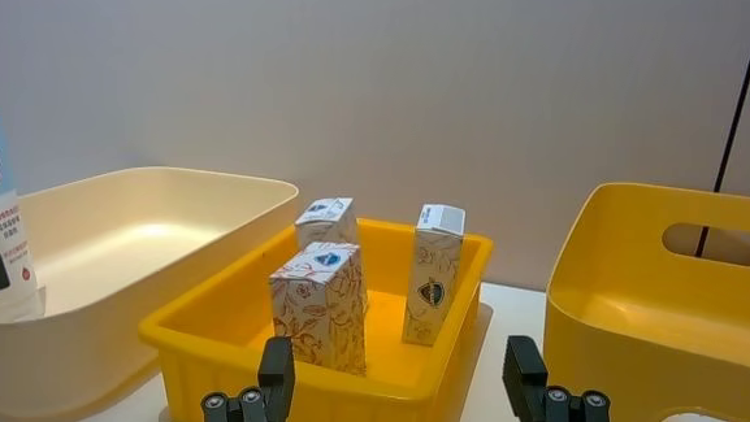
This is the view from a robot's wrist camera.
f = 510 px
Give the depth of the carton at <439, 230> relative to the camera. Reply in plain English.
The camera is separated from the carton at <439, 230> by 14.5 in.

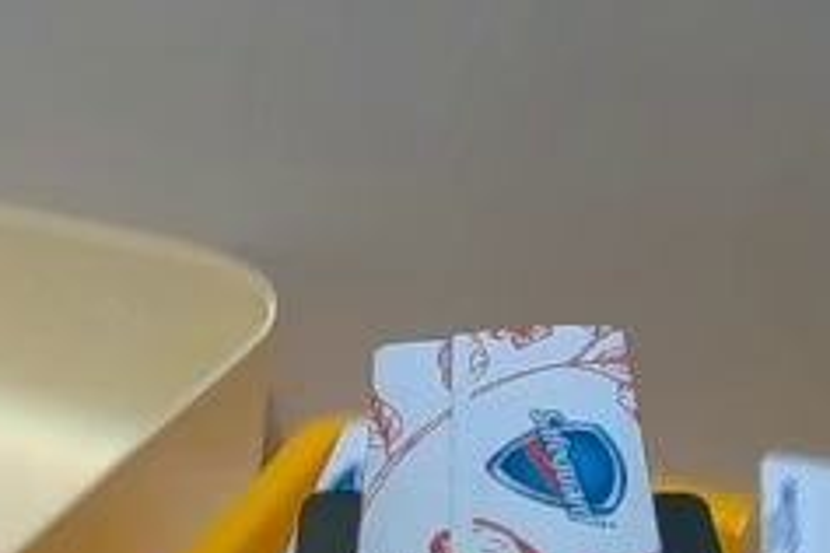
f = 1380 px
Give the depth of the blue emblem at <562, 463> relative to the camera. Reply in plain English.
The camera is separated from the blue emblem at <562, 463> by 6.3 in.

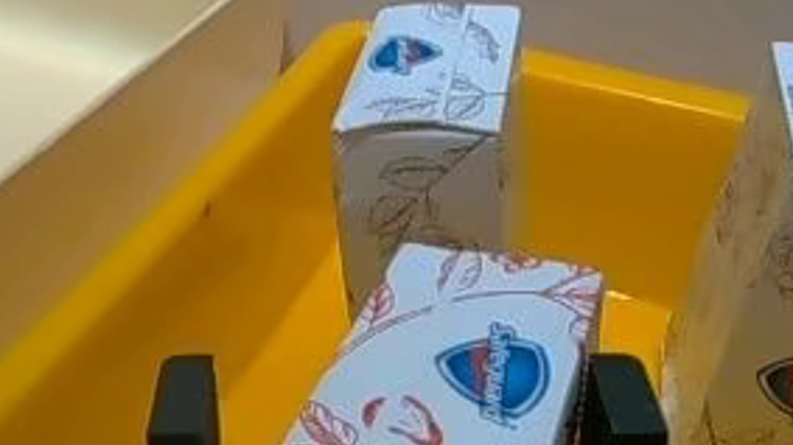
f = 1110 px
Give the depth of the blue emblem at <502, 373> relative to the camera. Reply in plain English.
The camera is separated from the blue emblem at <502, 373> by 6.2 in.

